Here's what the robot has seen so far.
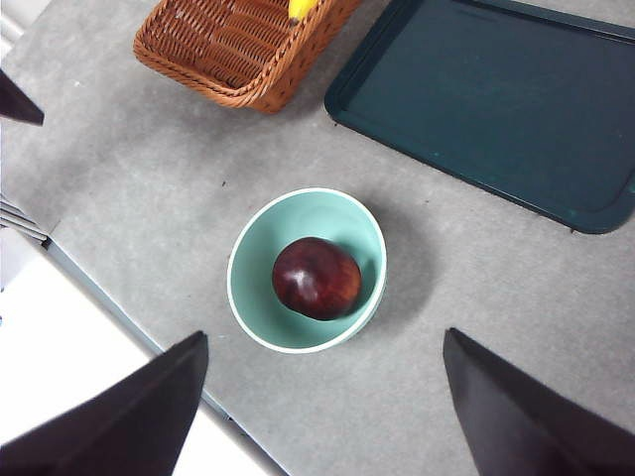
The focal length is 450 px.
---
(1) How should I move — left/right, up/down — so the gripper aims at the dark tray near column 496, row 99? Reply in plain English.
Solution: 13.8 cm to the right and 4.4 cm up, roughly.
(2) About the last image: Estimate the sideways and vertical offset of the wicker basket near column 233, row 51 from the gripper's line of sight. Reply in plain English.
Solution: Approximately 9.9 cm to the left and 8.4 cm up.
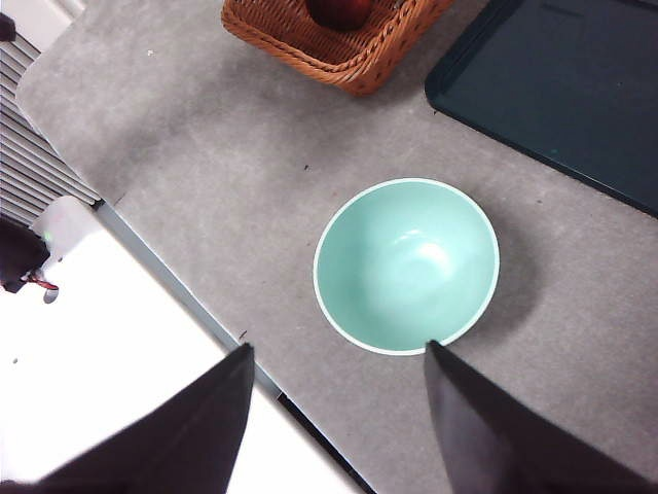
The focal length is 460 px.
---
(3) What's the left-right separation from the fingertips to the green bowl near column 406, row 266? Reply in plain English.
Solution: Roughly 5.2 cm to the right.
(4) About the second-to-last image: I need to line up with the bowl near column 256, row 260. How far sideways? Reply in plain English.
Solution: Maybe 5.6 cm to the left.
